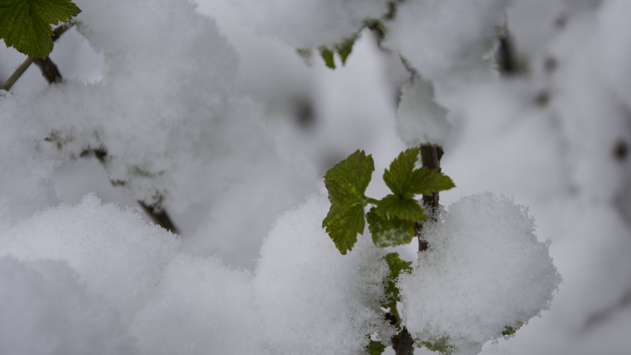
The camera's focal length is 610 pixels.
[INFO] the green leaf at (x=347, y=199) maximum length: 3.6cm
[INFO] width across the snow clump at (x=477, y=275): 5.9cm
